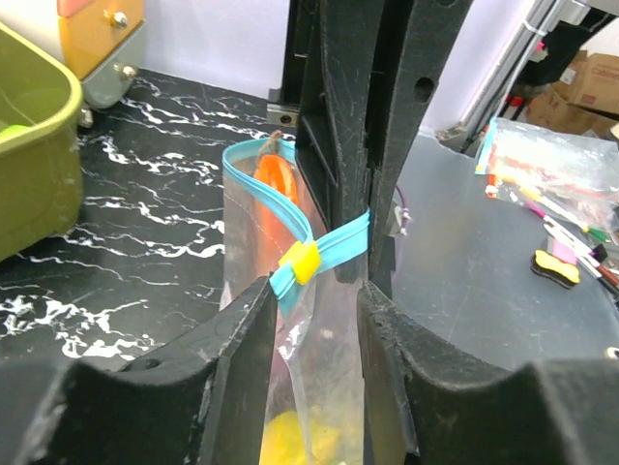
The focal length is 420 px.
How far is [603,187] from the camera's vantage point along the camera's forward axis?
79.1 centimetres

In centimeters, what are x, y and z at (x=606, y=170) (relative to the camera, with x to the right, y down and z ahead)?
(59.9, -12.4, 81.8)

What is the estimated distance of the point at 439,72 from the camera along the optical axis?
0.155 meters

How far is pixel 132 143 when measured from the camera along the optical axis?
61.8 cm

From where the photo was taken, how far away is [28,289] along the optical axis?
1.431 ft

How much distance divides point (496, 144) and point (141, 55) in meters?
0.676

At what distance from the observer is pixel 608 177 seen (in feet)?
2.651

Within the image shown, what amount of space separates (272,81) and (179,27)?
0.185 meters

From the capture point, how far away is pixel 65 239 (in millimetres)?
485

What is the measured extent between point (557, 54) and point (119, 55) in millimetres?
1442

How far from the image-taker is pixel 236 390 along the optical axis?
89 millimetres

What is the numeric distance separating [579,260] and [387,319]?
0.740 meters

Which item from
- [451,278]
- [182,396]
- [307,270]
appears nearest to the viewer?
[182,396]

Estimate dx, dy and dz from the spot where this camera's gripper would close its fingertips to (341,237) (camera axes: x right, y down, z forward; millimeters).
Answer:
(10, -18, 9)

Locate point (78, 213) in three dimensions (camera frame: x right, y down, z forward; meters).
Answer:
(-0.281, -0.023, 0.514)

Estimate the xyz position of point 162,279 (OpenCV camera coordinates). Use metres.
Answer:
(-0.168, 0.054, 0.482)

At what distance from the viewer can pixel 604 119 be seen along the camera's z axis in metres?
2.591

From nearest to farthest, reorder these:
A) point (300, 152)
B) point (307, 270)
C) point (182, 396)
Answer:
point (182, 396)
point (307, 270)
point (300, 152)

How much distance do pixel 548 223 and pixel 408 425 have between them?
2.621 ft

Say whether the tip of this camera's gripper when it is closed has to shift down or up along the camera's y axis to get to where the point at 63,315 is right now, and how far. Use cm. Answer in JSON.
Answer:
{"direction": "down", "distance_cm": 6.4}

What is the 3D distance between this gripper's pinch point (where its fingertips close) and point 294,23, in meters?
0.113

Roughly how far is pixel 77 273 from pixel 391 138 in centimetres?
42.2

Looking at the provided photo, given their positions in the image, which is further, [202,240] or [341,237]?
[202,240]

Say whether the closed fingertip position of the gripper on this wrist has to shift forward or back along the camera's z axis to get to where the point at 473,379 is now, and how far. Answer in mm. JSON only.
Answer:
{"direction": "back", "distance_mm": 85}

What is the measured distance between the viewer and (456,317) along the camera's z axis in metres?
0.553

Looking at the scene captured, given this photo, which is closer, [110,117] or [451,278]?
[451,278]

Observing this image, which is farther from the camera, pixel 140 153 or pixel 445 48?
pixel 140 153
